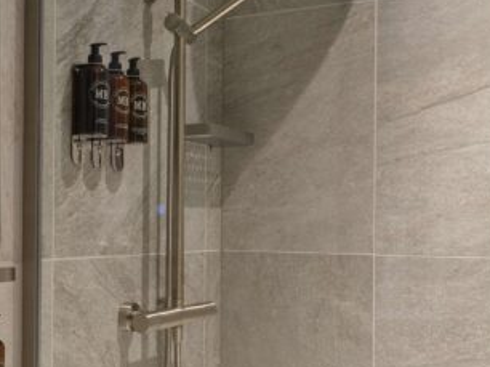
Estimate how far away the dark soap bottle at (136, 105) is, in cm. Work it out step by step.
Edge pixels: (137, 57), (138, 144)
Real size: about 17.1 cm
Apparent size = sqrt((138 - 137)^2 + (144 - 57)^2) = 87 px
Focal length: about 760 px
Distance from the camera = focal length * real size / apparent size = 760 * 17.1 / 87 = 149.4 cm
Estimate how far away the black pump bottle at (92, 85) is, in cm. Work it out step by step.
Edge pixels: (91, 44), (91, 141)
Real size: about 18.5 cm
Apparent size = 141 - 44 = 97 px
Distance from the camera = focal length * real size / apparent size = 760 * 18.5 / 97 = 144.9 cm
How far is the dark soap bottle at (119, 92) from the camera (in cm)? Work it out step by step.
Edge pixels: (118, 51), (118, 144)
Real size: about 18.2 cm
Apparent size = 144 - 51 = 93 px
Distance from the camera = focal length * real size / apparent size = 760 * 18.2 / 93 = 148.7 cm
